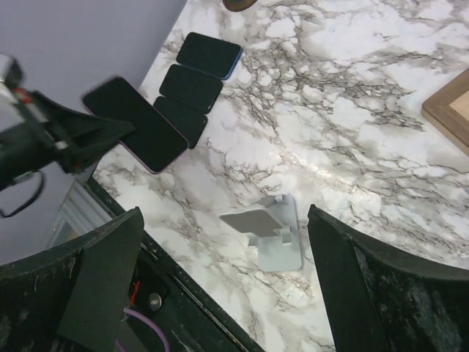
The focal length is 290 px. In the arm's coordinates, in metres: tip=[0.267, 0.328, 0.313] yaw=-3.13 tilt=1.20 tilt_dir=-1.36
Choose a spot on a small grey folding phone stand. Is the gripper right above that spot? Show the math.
Small grey folding phone stand: at (269, 220)
Going straight down, the gripper lands at: (331, 241)
Offset right in the image ≈ -0.053 m
Offset up in the image ≈ 0.023 m
Image right, in the arm's axes = (cos(yaw), sin(yaw)) = (cos(-3.13), sin(-3.13)) = (-1.000, -0.012)
Image up, in the arm's axes = (-sin(yaw), cos(yaw)) = (0.012, -1.000)
Move = offset right × image right + offset up × image up = -0.053 × (-1.000, -0.012) + 0.023 × (0.012, -1.000) = (0.053, -0.022) m
Goal = tip + move = (0.267, 0.328) + (0.053, -0.022) = (0.320, 0.306) m
Distance to move = √(0.053² + (-0.022)²) = 0.057 m
Lined up (within 0.02 m)? 0.057 ≥ 0.02, so no
